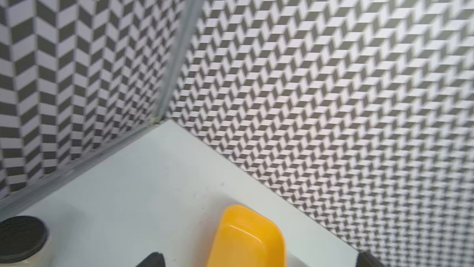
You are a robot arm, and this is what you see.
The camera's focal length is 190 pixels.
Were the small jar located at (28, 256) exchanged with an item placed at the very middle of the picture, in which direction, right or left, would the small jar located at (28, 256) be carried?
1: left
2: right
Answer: 2: right
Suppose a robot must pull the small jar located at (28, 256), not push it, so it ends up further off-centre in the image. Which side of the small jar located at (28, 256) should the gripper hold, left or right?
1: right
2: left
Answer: 2: left
